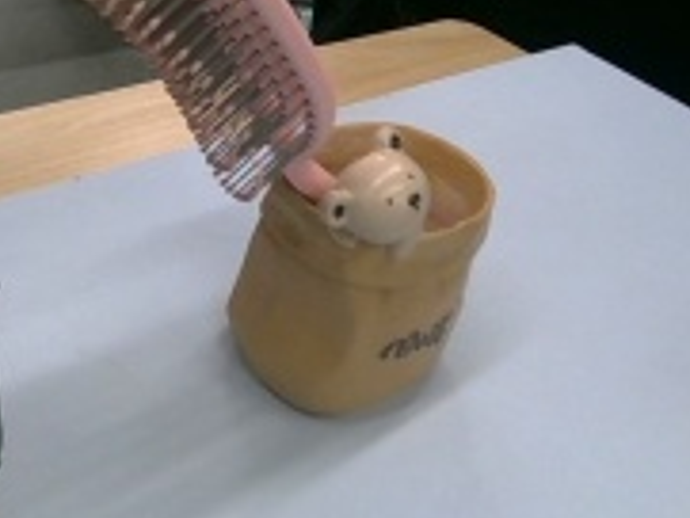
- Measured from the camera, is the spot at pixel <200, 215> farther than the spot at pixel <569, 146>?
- No.
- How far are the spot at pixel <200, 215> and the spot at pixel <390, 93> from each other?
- 20.3 centimetres.
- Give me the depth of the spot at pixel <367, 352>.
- 27.2 centimetres.
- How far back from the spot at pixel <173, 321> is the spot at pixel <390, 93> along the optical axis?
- 21.4 centimetres.
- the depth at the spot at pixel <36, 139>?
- 42.0 centimetres.
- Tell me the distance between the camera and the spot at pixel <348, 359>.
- 27.1 centimetres.
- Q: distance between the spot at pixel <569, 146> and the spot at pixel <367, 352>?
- 26.6 centimetres.
